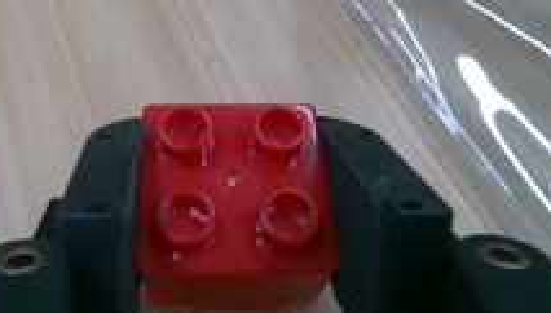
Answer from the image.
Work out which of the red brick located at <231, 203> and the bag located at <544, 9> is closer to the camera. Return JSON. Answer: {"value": "red brick"}
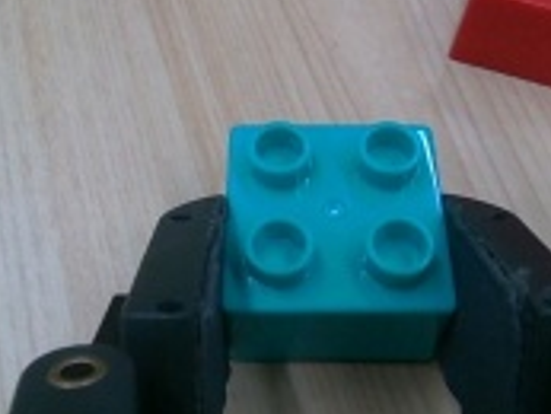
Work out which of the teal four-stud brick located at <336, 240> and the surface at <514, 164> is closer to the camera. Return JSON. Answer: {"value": "teal four-stud brick located at <336, 240>"}
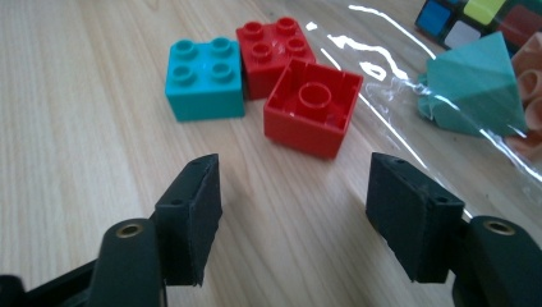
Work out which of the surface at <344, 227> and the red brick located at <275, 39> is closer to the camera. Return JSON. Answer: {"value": "surface at <344, 227>"}
